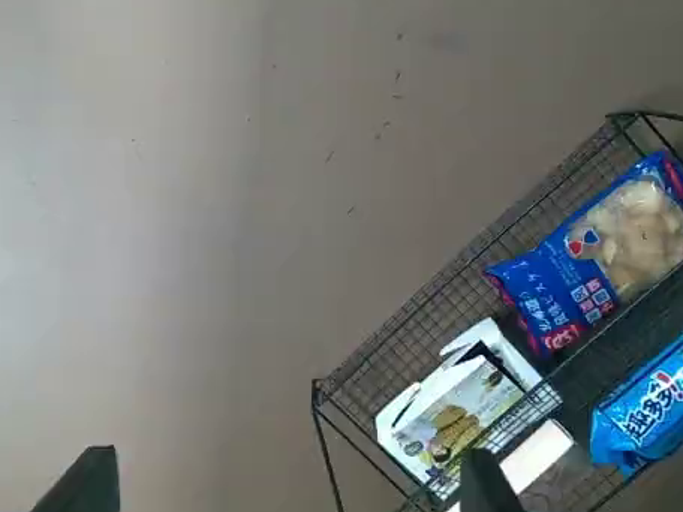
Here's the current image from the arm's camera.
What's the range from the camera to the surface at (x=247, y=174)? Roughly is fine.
Around 22 in
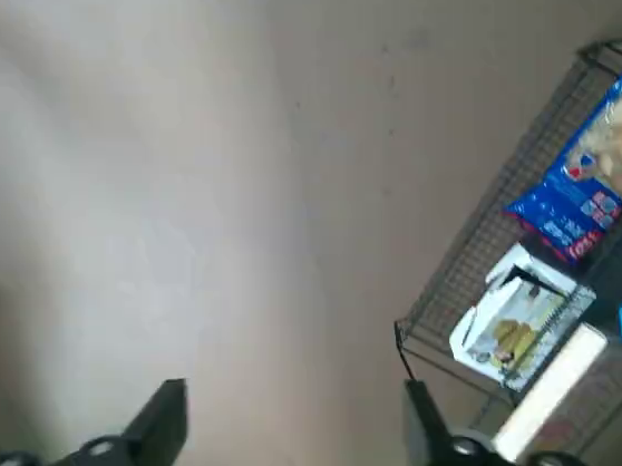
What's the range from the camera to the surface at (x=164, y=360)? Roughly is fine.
Around 26 in
